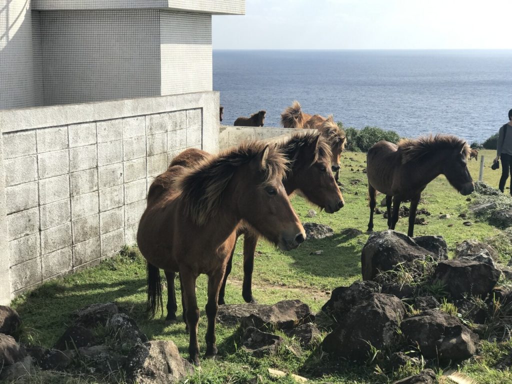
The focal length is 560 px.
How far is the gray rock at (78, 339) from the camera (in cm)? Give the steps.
Edges: (55, 344), (96, 338)
Real size ≈ 38.3 cm
Size in pixels = √((96 − 55)² + (344 − 338)²) = 41 px
Depth = focal length × real size / size in pixels = 560 × 38.3 / 41 = 523.1 cm
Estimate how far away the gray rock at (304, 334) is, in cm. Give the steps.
Edges: (293, 337), (315, 324)
Real size ≈ 25.8 cm
Size in pixels = √((315 − 293)² + (337 − 324)²) = 26 px
Depth = focal length × real size / size in pixels = 560 × 25.8 / 26 = 555.7 cm
